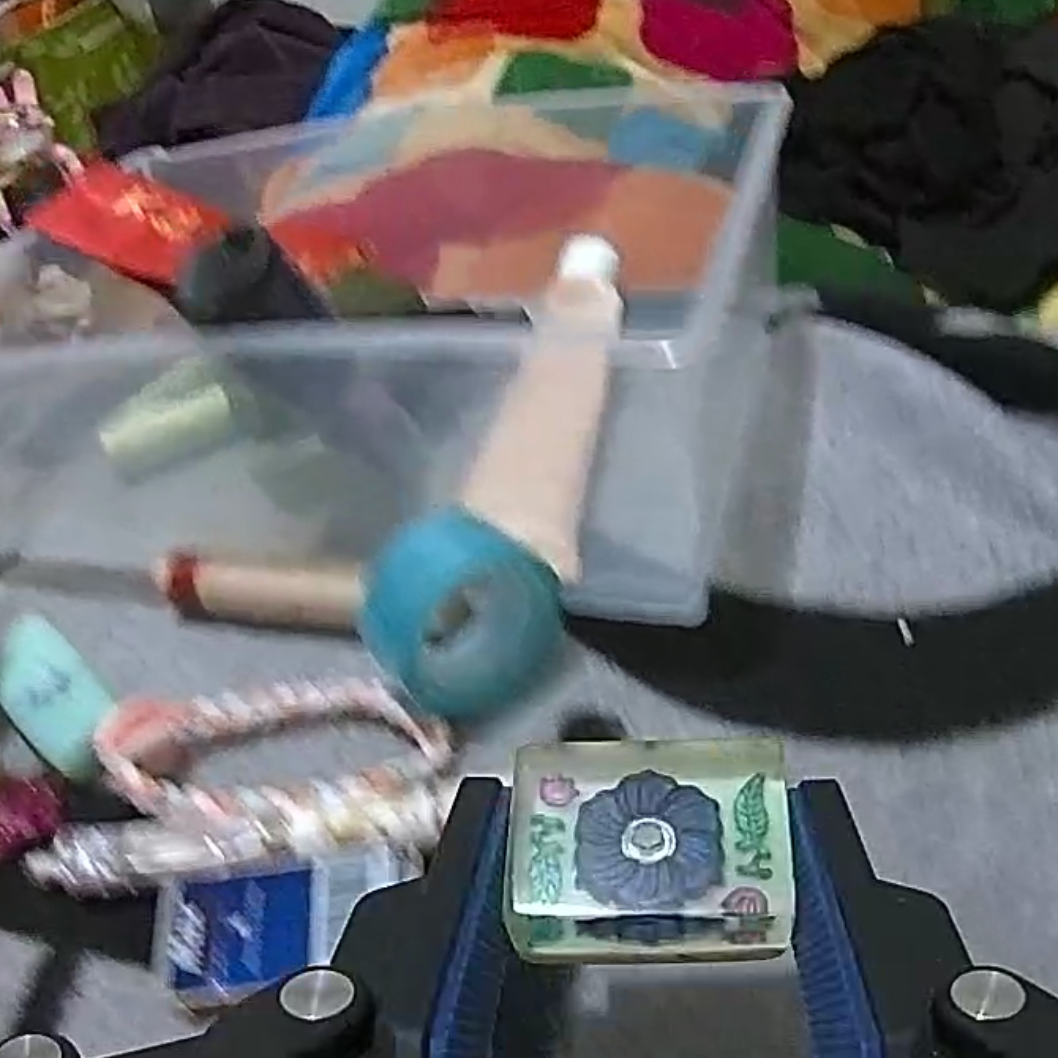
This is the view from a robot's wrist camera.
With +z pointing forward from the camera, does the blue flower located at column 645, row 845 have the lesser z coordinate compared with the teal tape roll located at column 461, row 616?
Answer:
yes
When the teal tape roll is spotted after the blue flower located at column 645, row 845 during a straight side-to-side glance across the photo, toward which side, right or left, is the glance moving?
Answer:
left
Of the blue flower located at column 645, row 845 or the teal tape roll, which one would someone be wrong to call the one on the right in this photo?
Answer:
the teal tape roll
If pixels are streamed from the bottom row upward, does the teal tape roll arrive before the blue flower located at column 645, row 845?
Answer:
no
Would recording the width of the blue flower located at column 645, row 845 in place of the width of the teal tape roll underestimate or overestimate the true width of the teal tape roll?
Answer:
underestimate
